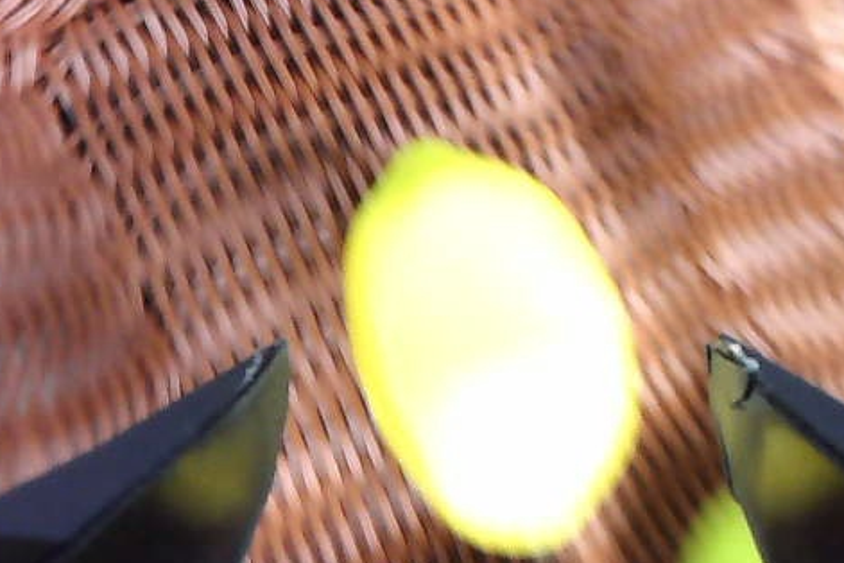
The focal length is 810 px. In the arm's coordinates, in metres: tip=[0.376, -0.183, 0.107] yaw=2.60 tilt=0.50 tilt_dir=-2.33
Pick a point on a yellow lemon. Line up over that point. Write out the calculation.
Yellow lemon: pixel (495, 346)
Spot straight below the gripper: (489, 378)
Error right in the image ~ 0.001 m
Error up in the image ~ 0.005 m
Image right, in the arm's axes = (cos(yaw), sin(yaw)) = (cos(2.60), sin(2.60)) = (-0.857, 0.516)
Image up, in the arm's axes = (-sin(yaw), cos(yaw)) = (-0.516, -0.857)
Move = error right * image right + error up * image up = 0.001 * (-0.857, 0.516) + 0.005 * (-0.516, -0.857) = (-0.003, -0.004) m
New position = tip + move = (0.376, -0.183) + (-0.003, -0.004) = (0.373, -0.187) m
Length of the move = sqrt((-0.003)**2 + (-0.004)**2) = 0.005 m
Lined up before the move (within 0.02 m)? 0.005 < 0.02, so yes
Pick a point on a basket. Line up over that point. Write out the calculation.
Basket: pixel (273, 40)
Spot straight below the gripper: (489, 378)
Error right in the image ~ -0.051 m
Error up in the image ~ 0.083 m
Image right, in the arm's axes = (cos(yaw), sin(yaw)) = (cos(2.60), sin(2.60)) = (-0.857, 0.516)
Image up, in the arm's axes = (-sin(yaw), cos(yaw)) = (-0.516, -0.857)
Move = error right * image right + error up * image up = -0.051 * (-0.857, 0.516) + 0.083 * (-0.516, -0.857) = (0.001, -0.097) m
New position = tip + move = (0.376, -0.183) + (0.001, -0.097) = (0.377, -0.280) m
Length of the move = sqrt(0.001**2 + (-0.097)**2) = 0.097 m
Lined up before the move (within 0.02 m)? 0.097 >= 0.02, so no
